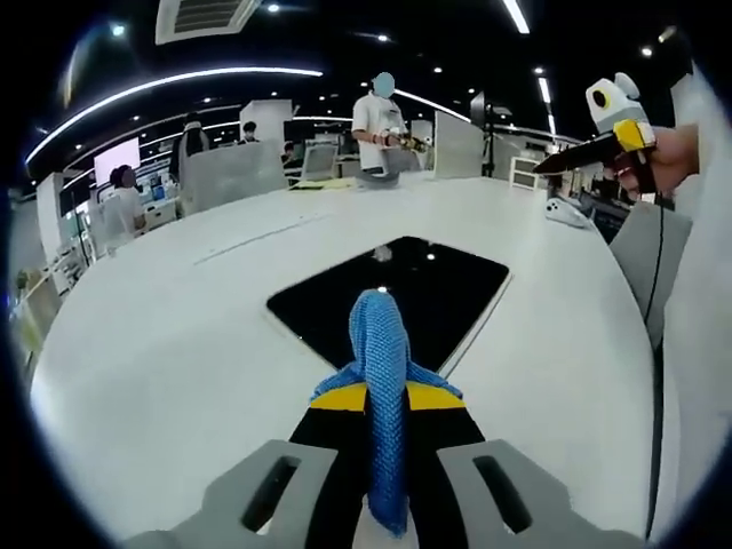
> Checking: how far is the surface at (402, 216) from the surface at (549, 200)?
Around 46.7cm, point to point.
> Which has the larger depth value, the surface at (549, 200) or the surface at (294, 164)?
The farther one is the surface at (294, 164).
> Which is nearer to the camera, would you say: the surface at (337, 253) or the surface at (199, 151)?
It looks like the surface at (337, 253) is nearer.
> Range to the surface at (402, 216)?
It's roughly 46.9cm from the lens.
